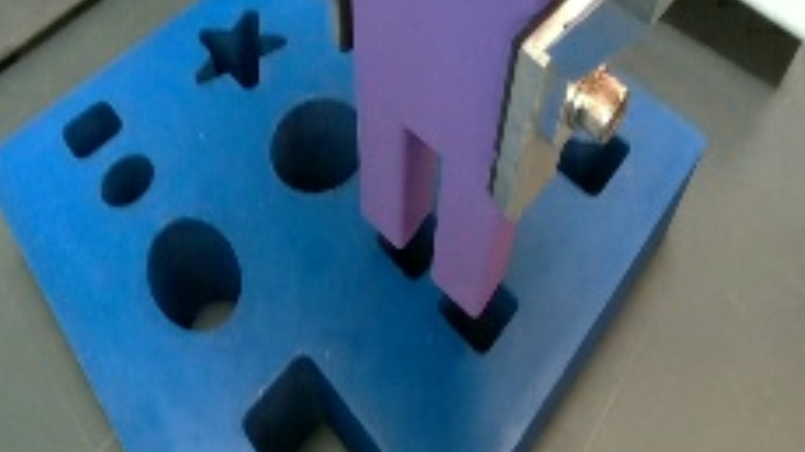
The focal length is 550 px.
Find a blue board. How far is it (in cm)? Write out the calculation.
Pixel: (152, 197)
Opposite edges: (40, 120), (534, 427)
Size in the image = sqrt((534 - 40)^2 + (427 - 120)^2) = 582 px
Real size: about 23.5 cm
Depth = focal length * real size / size in the image = 550 * 23.5 / 582 = 22.2 cm
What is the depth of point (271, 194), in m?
0.227
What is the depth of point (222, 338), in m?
0.197
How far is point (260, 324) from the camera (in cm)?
20.0
